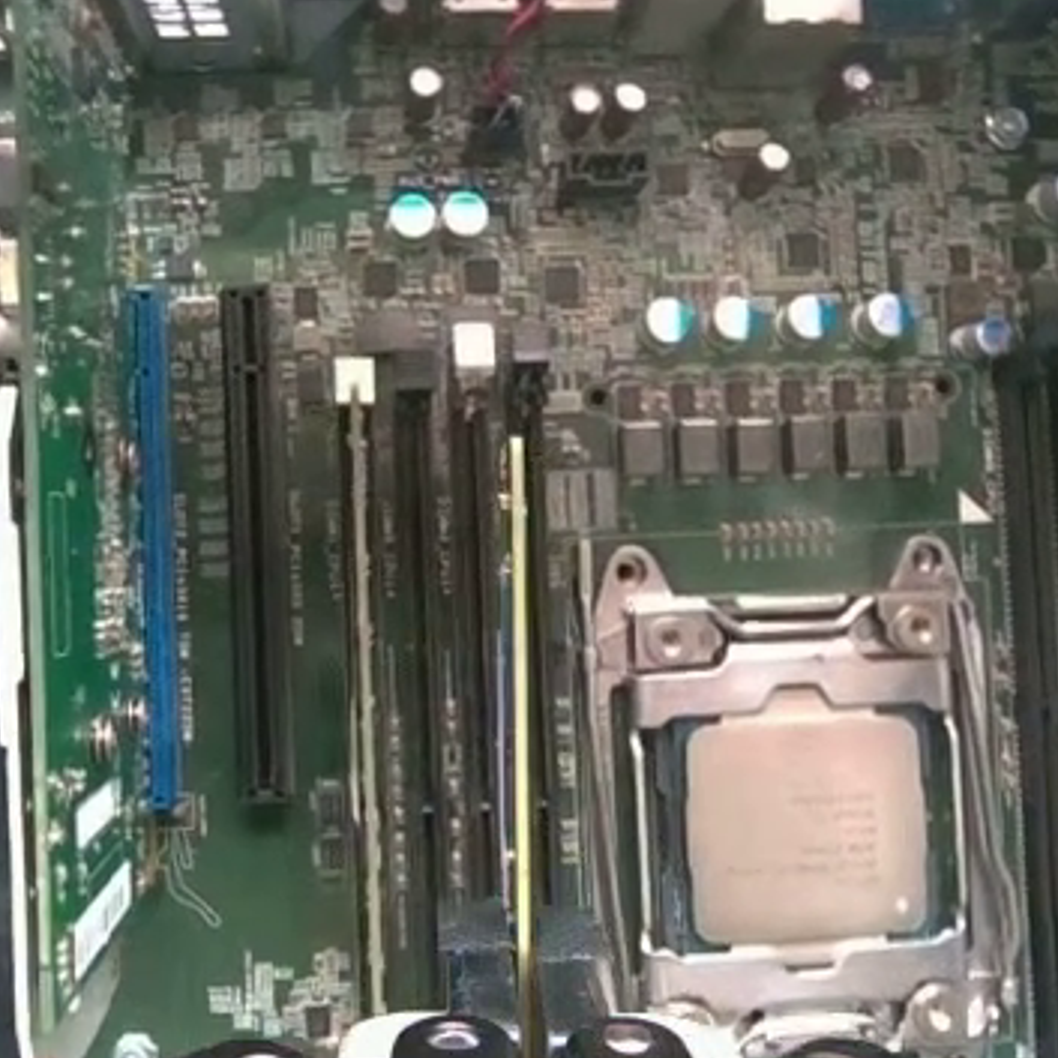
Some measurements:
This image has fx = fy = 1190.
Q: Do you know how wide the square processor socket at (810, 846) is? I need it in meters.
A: approximately 0.044 meters
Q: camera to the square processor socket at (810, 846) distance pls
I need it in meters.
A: approximately 0.212 meters
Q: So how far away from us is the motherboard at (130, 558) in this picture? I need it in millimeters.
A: approximately 192 millimeters
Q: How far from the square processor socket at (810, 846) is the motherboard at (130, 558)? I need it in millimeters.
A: approximately 129 millimeters
